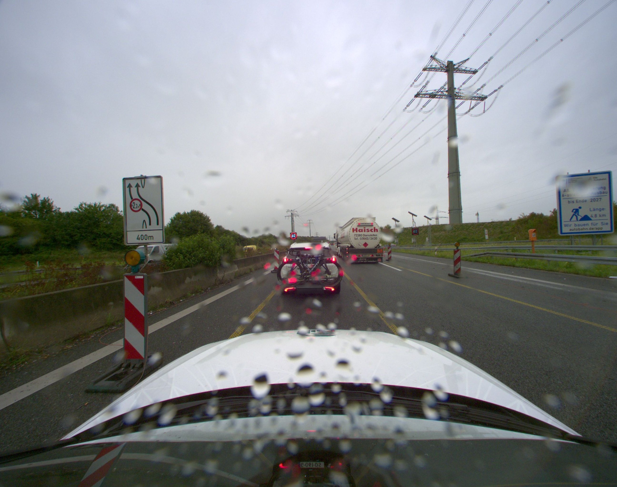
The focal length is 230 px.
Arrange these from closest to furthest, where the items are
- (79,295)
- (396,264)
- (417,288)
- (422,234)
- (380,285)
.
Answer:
(79,295) → (417,288) → (380,285) → (396,264) → (422,234)

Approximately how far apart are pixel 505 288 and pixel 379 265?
8.01 m

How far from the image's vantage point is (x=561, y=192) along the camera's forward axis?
53.2 ft

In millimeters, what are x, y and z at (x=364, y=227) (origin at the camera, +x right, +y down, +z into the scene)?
(3638, -984, 16160)

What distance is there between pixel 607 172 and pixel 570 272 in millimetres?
11406

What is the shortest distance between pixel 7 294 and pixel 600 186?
90.5 feet

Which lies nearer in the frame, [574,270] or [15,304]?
[15,304]

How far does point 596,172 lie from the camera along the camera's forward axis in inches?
618

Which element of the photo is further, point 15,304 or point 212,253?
point 212,253

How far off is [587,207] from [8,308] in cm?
2649

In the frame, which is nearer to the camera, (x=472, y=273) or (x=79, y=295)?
(x=79, y=295)

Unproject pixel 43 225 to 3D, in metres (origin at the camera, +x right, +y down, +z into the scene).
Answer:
(-49.59, -2.99, 42.59)

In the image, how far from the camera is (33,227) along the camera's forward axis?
1603 inches

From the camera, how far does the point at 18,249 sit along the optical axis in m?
38.7

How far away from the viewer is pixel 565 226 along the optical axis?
16169 millimetres

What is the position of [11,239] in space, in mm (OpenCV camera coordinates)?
(-49714, -402, 38091)

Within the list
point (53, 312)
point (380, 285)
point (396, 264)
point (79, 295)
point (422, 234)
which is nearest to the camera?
point (53, 312)

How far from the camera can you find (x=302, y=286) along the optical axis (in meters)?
5.72

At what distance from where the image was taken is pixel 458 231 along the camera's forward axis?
5921 cm

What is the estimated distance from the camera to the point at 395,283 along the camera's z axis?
28.0 ft

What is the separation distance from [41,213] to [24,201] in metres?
4.87

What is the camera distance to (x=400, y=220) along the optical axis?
45.2 m

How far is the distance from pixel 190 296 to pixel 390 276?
784 cm
